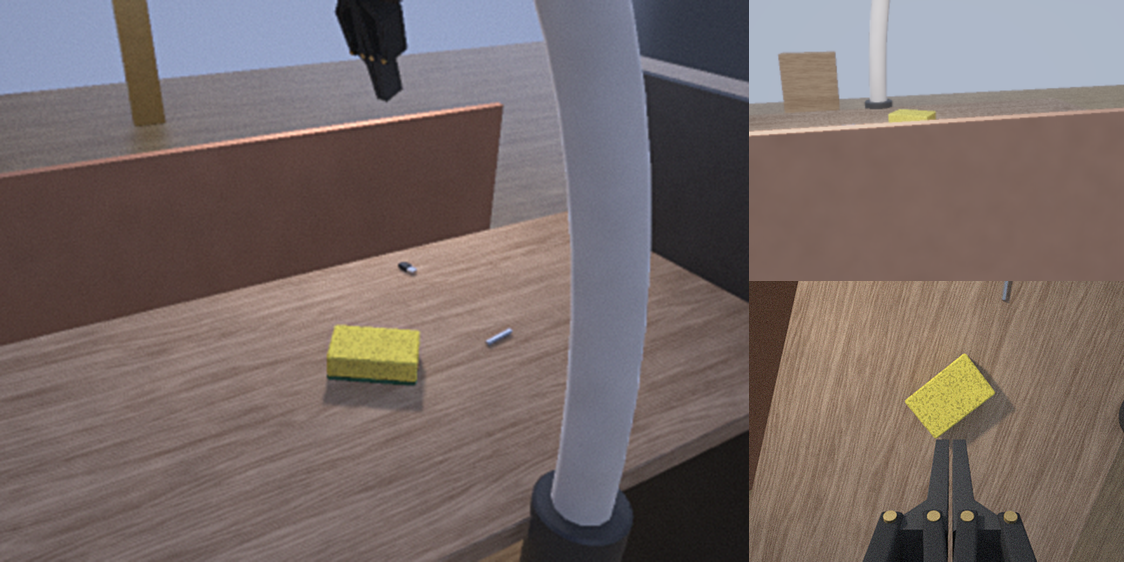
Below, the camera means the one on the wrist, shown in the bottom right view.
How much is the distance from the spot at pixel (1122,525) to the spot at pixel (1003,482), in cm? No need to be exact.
Straight line: 96 centimetres.
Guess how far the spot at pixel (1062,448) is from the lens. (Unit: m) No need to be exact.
That's 0.50 metres.
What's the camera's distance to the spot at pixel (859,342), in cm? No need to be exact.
Looks like 49 centimetres.
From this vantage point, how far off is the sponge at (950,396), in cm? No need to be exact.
It's roughly 46 centimetres from the lens.
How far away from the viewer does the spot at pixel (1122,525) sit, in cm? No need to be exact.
121 centimetres from the camera.
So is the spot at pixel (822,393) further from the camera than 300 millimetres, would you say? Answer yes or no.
Yes
